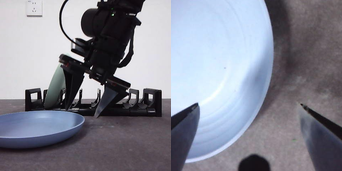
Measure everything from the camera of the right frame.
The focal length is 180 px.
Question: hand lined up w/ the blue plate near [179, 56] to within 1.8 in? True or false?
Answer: false

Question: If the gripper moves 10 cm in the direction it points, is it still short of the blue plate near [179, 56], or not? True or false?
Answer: false

